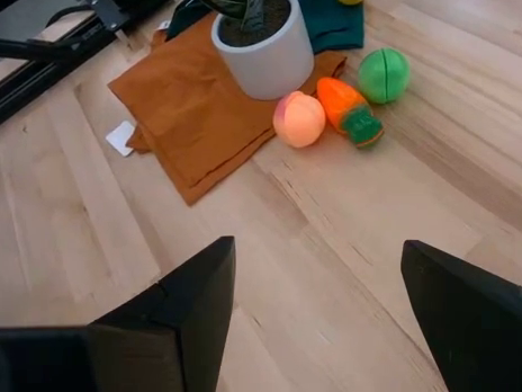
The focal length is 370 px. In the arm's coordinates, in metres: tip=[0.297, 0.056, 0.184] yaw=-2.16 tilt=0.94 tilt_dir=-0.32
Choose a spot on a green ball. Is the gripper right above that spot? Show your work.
Green ball: at (385, 70)
Where the gripper would land: (384, 343)
Error right in the picture ≈ 0.037 m
Error up in the picture ≈ 0.224 m
Picture right, in the arm's axes = (cos(yaw), sin(yaw)) = (cos(-2.16), sin(-2.16)) = (-0.556, -0.831)
Picture up, in the arm's axes = (-sin(yaw), cos(yaw)) = (0.831, -0.556)
Move = error right × picture right + error up × picture up = 0.037 × (-0.556, -0.831) + 0.224 × (0.831, -0.556) = (0.166, -0.155) m
Target = tip + move = (0.297, 0.056) + (0.166, -0.155) = (0.463, -0.099) m
Distance to move = √(0.166² + (-0.155)²) = 0.227 m
Lined up (within 0.02 m)? 0.227 ≥ 0.02, so no
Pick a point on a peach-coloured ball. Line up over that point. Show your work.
Peach-coloured ball: at (299, 116)
Where the gripper would land: (384, 343)
Error right in the picture ≈ -0.046 m
Error up in the picture ≈ 0.191 m
Picture right, in the arm's axes = (cos(yaw), sin(yaw)) = (cos(-2.16), sin(-2.16)) = (-0.556, -0.831)
Picture up, in the arm's axes = (-sin(yaw), cos(yaw)) = (0.831, -0.556)
Move = error right × picture right + error up × picture up = -0.046 × (-0.556, -0.831) + 0.191 × (0.831, -0.556) = (0.184, -0.068) m
Target = tip + move = (0.297, 0.056) + (0.184, -0.068) = (0.481, -0.012) m
Distance to move = √(0.184² + (-0.068)²) = 0.196 m
Already lined up (within 0.02 m)? 0.196 ≥ 0.02, so no
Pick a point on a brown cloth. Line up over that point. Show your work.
Brown cloth: at (205, 127)
Where the gripper would land: (384, 343)
Error right in the picture ≈ -0.167 m
Error up in the picture ≈ 0.235 m
Picture right, in the arm's axes = (cos(yaw), sin(yaw)) = (cos(-2.16), sin(-2.16)) = (-0.556, -0.831)
Picture up, in the arm's axes = (-sin(yaw), cos(yaw)) = (0.831, -0.556)
Move = error right × picture right + error up × picture up = -0.167 × (-0.556, -0.831) + 0.235 × (0.831, -0.556) = (0.288, 0.008) m
Target = tip + move = (0.297, 0.056) + (0.288, 0.008) = (0.585, 0.064) m
Distance to move = √(0.288² + 0.008²) = 0.288 m
Already lined up (within 0.02 m)? 0.288 ≥ 0.02, so no
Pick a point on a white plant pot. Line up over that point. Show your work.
White plant pot: at (272, 64)
Where the gripper would land: (384, 343)
Error right in the picture ≈ -0.069 m
Error up in the picture ≈ 0.260 m
Picture right, in the arm's axes = (cos(yaw), sin(yaw)) = (cos(-2.16), sin(-2.16)) = (-0.556, -0.831)
Picture up, in the arm's axes = (-sin(yaw), cos(yaw)) = (0.831, -0.556)
Move = error right × picture right + error up × picture up = -0.069 × (-0.556, -0.831) + 0.260 × (0.831, -0.556) = (0.254, -0.087) m
Target = tip + move = (0.297, 0.056) + (0.254, -0.087) = (0.551, -0.031) m
Distance to move = √(0.254² + (-0.087)²) = 0.268 m
Already lined up (within 0.02 m)? 0.268 ≥ 0.02, so no
